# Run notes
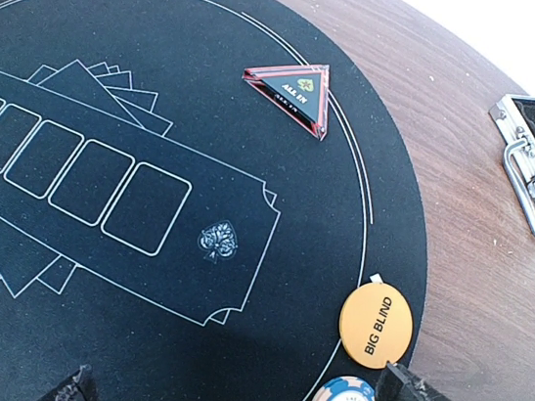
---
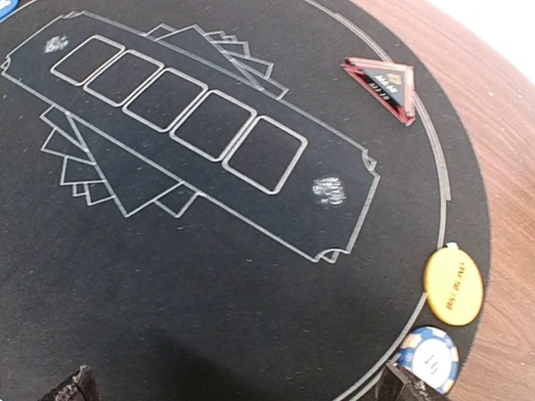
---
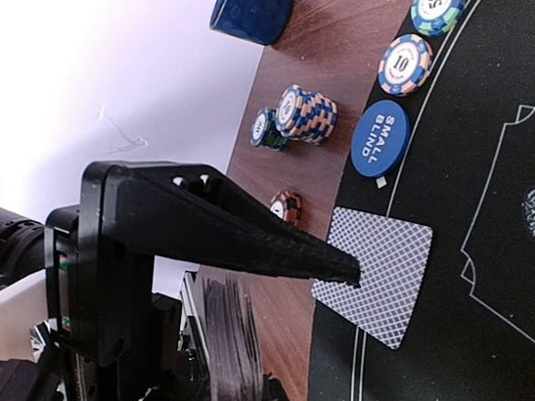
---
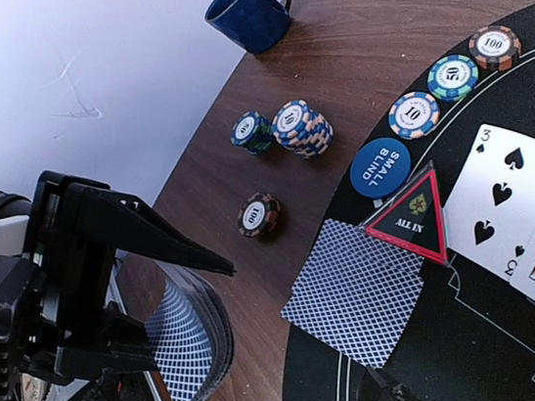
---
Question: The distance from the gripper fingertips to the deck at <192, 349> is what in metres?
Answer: 0.039

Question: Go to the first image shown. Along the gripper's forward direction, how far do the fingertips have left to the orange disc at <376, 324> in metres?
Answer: 0.064

